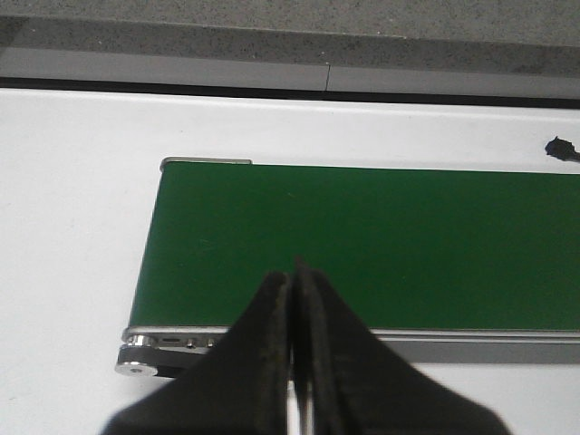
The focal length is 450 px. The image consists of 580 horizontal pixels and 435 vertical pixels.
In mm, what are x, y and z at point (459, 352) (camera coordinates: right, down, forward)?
(142, 129, 379)

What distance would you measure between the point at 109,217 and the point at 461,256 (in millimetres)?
322

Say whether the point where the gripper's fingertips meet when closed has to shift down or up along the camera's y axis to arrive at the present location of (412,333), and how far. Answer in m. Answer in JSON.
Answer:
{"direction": "down", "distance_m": 0.062}

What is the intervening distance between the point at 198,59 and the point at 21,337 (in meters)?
0.330

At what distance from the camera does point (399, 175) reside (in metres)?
0.402

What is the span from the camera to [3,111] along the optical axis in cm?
51.2

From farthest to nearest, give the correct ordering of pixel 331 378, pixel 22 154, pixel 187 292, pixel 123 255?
pixel 22 154 > pixel 123 255 > pixel 187 292 > pixel 331 378

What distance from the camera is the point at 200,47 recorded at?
0.494 meters

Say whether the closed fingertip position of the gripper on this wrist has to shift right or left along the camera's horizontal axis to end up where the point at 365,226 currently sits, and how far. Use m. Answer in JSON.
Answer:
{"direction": "right", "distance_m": 0.062}

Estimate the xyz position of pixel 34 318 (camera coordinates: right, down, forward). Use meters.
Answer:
(-0.210, 0.098, 0.371)

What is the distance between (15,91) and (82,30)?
0.422 ft

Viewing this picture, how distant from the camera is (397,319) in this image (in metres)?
0.319

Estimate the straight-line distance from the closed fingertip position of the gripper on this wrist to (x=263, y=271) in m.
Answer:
0.222

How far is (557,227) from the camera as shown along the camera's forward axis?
0.379 metres

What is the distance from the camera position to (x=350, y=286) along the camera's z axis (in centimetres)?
33.3

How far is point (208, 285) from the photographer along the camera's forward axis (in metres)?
0.326

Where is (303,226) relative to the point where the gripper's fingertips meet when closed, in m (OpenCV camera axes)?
(0.010, -0.011, 0.247)

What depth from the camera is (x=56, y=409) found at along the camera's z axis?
332mm

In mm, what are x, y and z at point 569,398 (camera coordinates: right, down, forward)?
(224, 160, 362)

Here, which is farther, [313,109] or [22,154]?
[313,109]

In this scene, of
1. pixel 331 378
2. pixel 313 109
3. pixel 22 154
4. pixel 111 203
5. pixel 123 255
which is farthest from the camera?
pixel 313 109

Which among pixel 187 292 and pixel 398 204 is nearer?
pixel 187 292

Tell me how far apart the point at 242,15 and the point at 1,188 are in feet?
0.997

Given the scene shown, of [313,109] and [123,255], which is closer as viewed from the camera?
[123,255]

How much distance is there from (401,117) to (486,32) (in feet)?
0.419

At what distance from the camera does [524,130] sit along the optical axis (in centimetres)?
55.2

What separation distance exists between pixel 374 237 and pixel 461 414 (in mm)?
311
